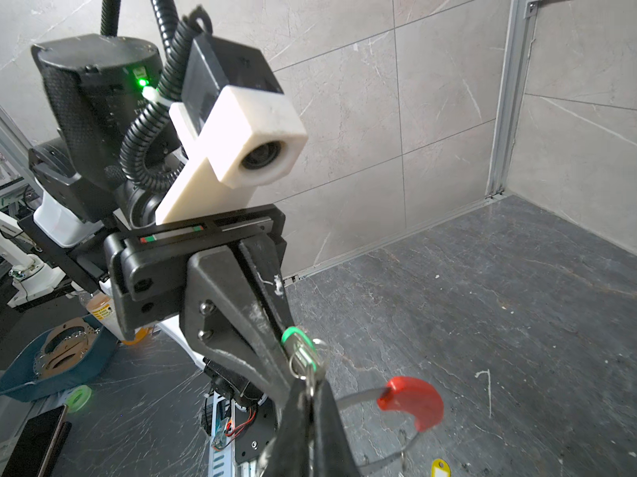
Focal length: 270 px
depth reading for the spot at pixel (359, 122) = 62.5 centimetres
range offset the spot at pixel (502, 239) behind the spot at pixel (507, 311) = 13.2 centimetres
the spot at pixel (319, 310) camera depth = 61.0 centimetres
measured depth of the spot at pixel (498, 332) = 47.4 centimetres
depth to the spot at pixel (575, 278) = 51.5 centimetres
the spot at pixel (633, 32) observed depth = 45.7 centimetres
